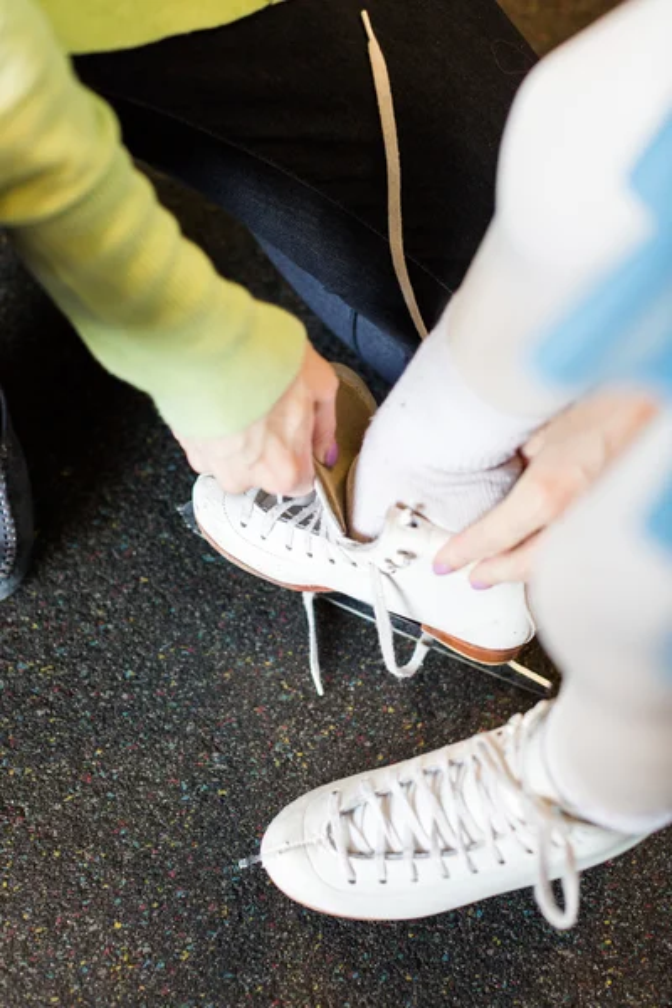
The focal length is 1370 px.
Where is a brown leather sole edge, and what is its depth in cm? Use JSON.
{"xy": [435, 634], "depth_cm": 92.5}
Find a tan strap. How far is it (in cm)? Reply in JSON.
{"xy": [392, 172], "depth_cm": 85.1}
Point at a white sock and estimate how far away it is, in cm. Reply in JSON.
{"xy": [437, 446], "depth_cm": 80.6}
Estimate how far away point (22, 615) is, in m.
0.963
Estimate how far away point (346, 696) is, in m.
0.957
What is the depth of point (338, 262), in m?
0.891
